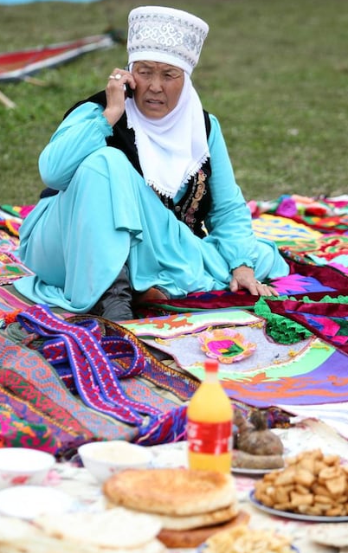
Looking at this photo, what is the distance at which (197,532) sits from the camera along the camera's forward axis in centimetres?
500

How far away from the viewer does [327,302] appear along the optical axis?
8.95 meters

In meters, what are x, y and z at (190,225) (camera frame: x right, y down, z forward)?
(0.08, -0.25, 9.73)

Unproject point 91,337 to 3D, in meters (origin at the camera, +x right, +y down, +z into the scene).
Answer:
(-0.31, 0.23, 7.30)

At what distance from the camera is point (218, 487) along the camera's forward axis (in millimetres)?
5026

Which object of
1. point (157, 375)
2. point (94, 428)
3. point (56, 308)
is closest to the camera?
point (94, 428)

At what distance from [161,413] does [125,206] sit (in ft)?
6.40

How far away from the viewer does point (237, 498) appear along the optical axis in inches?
212

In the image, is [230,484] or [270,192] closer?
[230,484]

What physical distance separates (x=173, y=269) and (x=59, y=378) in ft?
7.58

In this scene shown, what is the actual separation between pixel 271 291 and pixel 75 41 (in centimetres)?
1804

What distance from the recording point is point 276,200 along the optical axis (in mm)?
13266

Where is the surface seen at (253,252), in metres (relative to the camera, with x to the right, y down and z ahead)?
(0.39, -0.12, 9.73)

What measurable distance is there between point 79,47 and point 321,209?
1366 cm

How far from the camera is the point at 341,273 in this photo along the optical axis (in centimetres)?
1004

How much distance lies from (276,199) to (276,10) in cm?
2273

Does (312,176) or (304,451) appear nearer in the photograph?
(304,451)

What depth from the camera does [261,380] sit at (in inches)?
301

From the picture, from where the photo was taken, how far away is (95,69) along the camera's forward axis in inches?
946

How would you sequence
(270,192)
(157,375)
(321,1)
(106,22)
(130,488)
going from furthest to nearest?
(321,1) → (106,22) → (270,192) → (157,375) → (130,488)

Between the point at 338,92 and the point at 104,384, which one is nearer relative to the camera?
the point at 104,384

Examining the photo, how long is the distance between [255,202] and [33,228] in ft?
12.1

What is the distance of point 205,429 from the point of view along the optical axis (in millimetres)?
5183
